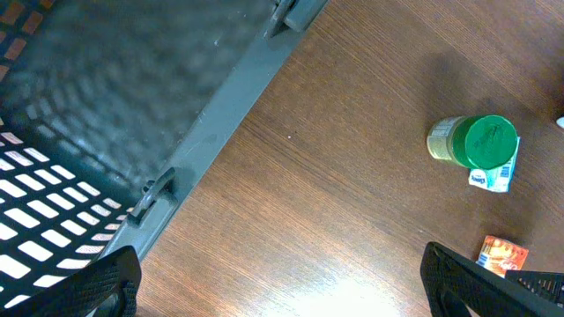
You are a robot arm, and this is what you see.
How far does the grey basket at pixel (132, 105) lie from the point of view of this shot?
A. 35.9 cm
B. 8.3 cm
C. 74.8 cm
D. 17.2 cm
A
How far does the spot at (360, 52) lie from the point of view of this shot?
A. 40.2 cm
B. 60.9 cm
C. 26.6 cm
A
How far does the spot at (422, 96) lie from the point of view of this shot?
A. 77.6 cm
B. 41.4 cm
B
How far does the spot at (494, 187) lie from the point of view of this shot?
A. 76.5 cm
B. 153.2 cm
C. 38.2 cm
C
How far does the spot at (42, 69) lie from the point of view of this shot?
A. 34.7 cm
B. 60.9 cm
A
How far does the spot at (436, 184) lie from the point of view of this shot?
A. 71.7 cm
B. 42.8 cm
B
